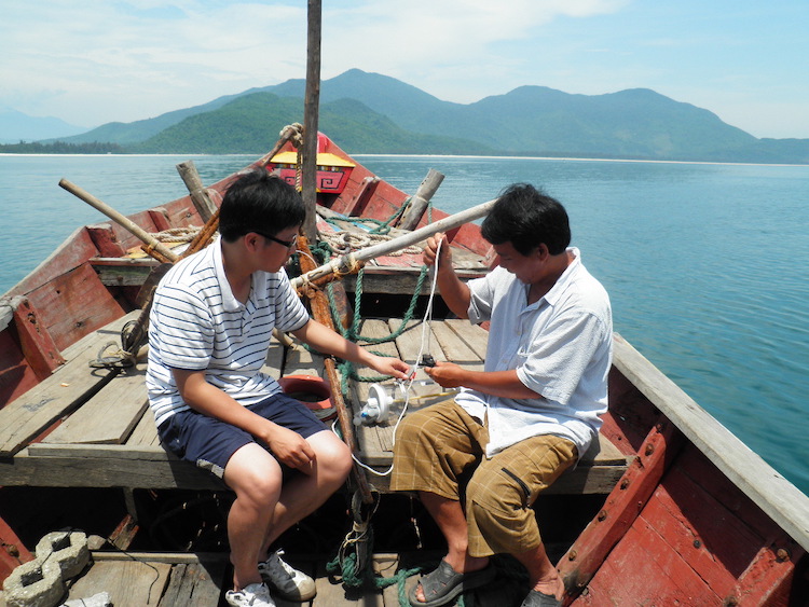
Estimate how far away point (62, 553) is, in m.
2.21
